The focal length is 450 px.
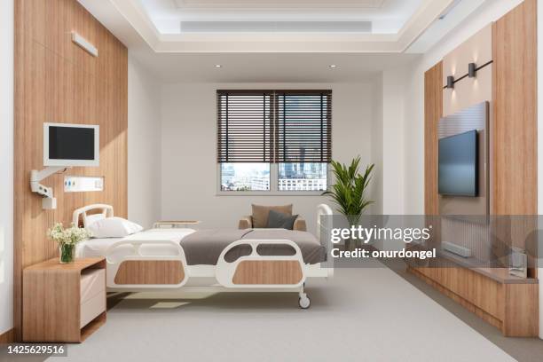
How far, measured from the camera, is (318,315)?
4078mm

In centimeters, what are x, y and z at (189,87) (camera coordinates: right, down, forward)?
(-142, -162, 783)

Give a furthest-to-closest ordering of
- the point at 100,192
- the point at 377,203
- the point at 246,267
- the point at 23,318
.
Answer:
the point at 377,203 > the point at 100,192 > the point at 246,267 > the point at 23,318

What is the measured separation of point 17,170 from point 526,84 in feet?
13.0

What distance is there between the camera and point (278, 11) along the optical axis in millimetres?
5785

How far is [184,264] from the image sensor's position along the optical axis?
4.09m

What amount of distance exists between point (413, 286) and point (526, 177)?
2113mm

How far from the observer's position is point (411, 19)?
5379 mm

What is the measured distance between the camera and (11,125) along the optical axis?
3.35m

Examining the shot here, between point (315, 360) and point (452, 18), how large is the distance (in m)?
3.79

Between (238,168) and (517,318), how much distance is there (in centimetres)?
524

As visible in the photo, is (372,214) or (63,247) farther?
(372,214)

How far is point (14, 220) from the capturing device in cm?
336

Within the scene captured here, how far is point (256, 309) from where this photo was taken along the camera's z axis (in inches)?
169

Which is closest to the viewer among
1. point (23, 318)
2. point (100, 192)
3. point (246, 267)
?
point (23, 318)

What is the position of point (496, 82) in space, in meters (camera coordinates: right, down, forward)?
(2.02, -0.88, 4.06)

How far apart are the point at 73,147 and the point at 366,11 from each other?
13.2 feet

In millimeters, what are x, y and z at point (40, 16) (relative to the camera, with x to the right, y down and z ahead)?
(-1895, -1350, 3711)

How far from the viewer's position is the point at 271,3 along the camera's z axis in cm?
552

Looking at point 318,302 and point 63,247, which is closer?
point 63,247

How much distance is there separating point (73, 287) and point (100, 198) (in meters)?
1.86

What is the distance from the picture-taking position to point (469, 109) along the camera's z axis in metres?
4.53
